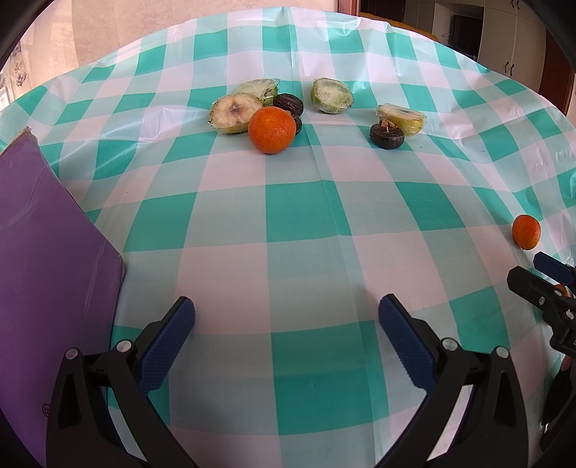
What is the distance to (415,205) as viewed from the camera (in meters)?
0.162

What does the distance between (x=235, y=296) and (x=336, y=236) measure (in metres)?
0.074

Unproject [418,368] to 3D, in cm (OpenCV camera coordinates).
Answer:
(4.9, 4.9, 6.2)

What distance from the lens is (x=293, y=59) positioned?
264 mm

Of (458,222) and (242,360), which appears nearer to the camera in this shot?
(242,360)

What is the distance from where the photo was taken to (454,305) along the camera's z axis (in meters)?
0.110

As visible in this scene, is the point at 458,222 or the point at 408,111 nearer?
the point at 458,222

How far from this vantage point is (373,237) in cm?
14.3

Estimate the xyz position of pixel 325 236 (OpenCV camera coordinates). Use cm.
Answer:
(2.5, 0.0, 14.4)

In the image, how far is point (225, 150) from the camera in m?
0.210

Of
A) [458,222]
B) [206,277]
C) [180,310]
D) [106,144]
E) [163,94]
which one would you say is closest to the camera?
[180,310]

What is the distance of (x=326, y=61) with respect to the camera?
26.8cm

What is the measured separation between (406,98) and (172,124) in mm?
356

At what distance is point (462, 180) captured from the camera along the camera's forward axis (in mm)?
190

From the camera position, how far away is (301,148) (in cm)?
20.8

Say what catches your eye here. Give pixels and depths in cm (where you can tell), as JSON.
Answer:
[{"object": "purple board", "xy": [47, 281]}, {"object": "dark fruit", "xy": [387, 135], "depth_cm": 20.2}, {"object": "counter", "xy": [288, 222], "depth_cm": 15.1}, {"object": "orange", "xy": [271, 131], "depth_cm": 17.4}]

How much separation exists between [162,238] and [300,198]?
4.25 inches

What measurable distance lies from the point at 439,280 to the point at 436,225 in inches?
2.01
